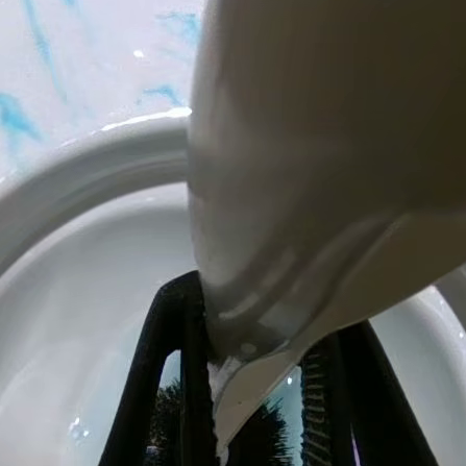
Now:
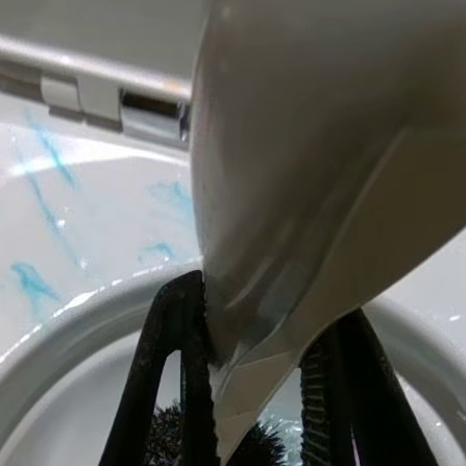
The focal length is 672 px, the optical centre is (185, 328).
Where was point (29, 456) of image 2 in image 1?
[9, 314]
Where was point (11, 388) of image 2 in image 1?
out of view
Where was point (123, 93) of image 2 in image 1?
out of view
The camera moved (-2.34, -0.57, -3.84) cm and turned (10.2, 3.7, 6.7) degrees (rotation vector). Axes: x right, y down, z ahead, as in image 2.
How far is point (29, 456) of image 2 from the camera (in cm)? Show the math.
Match in image 1: (9, 314)
Lens distortion: small
Corrected for the turn = (9, 314) rotated by (-10.2, -3.7, -6.7) degrees = (-35, 459)
Disparity in x = -35 - 29 = -64 px
Pixels from centre = -35 - 185 = -220 px
Depth = (focal length * move right - pixels from centre * move ahead) / disparity = (672 * (-2.34) - (-220) * (-3.84)) / (-64) = (-1572.48 - 844.8) / (-64) = -2417.28 / (-64) = 37.8 cm
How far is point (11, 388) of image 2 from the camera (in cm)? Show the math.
Match in image 1: out of view, so can't triangulate
Depth by eye ≈ 32.8 cm
